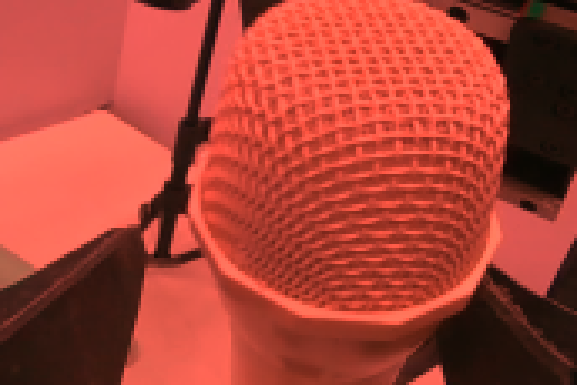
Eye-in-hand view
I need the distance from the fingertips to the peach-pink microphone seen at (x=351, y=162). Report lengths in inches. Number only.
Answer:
2.5
